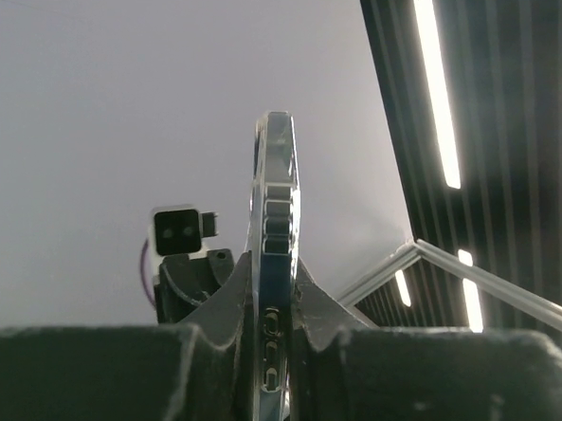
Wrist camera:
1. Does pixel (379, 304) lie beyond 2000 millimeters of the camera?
Yes.
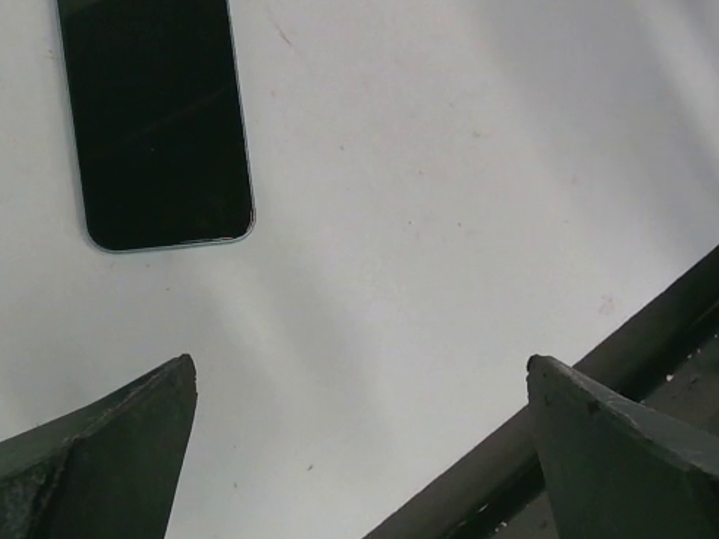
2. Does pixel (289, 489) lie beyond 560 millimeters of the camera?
No.
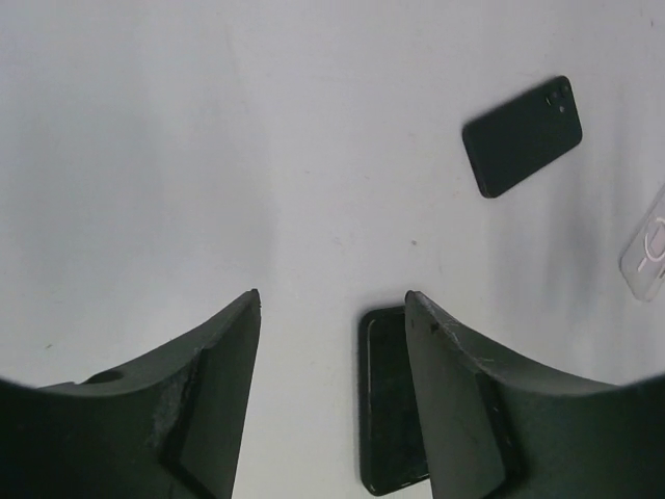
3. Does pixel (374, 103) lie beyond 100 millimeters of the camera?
Yes.
